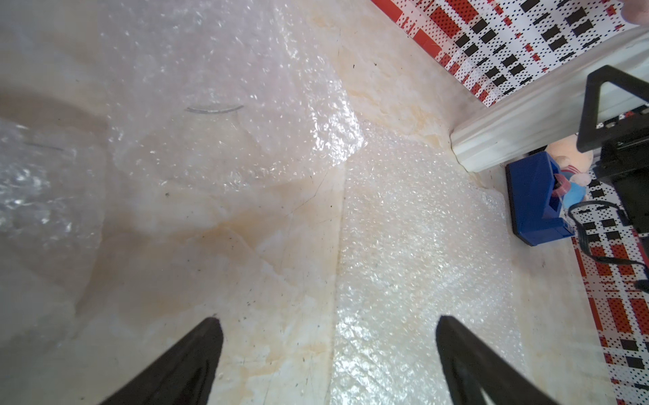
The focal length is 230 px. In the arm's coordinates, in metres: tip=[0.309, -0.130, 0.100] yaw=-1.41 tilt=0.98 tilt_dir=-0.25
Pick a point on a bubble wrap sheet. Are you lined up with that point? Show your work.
Bubble wrap sheet: at (424, 265)
Where the gripper would land if lowered vertically: (265, 317)
Offset right in the image ≈ 0.177 m
Offset up in the image ≈ 0.045 m
Image right, in the arm's axes = (cos(yaw), sin(yaw)) = (cos(-1.41), sin(-1.41)) = (0.160, -0.987)
Image up, in the arm's axes = (-sin(yaw), cos(yaw)) = (0.987, 0.160)
Move = offset right × image right + offset up × image up = 0.177 × (0.160, -0.987) + 0.045 × (0.987, 0.160) = (0.073, -0.167) m
Goal = tip + move = (0.309, -0.130) + (0.073, -0.167) = (0.382, -0.297) m
Length of the move = √(0.073² + (-0.167)²) = 0.182 m
Lined up (within 0.02 m)? 0.182 ≥ 0.02, so no
